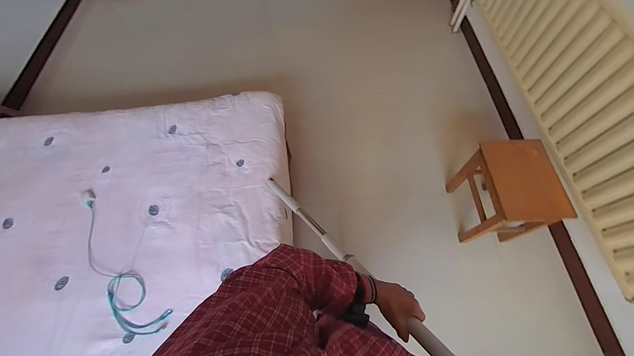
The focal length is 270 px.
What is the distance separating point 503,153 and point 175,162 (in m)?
1.39

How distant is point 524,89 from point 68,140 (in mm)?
2128

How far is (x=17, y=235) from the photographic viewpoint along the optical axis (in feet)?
2.87

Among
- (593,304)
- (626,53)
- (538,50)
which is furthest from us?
(538,50)

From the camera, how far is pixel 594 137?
1.10 metres

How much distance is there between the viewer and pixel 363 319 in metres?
0.52

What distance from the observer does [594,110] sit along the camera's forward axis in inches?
42.85

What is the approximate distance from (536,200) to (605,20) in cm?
71.6

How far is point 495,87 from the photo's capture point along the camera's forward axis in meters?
1.74

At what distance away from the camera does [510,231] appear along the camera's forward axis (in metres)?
1.28

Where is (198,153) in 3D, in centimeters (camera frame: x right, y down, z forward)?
(-47.3, -9.7, 107.2)

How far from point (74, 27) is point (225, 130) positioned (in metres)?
1.75

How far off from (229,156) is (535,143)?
1.27 meters

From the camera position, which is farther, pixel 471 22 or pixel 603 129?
pixel 471 22

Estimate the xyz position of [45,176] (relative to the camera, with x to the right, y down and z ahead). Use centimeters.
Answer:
(-99.3, -0.7, 98.8)

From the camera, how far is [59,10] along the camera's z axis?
1.82m

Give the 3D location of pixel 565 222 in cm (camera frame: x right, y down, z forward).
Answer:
(115.5, 20.9, 125.1)

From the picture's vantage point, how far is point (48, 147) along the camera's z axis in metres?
1.05

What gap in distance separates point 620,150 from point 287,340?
142.5cm

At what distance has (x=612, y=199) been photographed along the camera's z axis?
1043mm

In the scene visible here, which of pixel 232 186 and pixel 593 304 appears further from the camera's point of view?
pixel 593 304

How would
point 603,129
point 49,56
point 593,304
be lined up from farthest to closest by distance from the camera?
point 49,56, point 593,304, point 603,129

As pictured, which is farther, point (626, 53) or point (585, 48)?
point (585, 48)
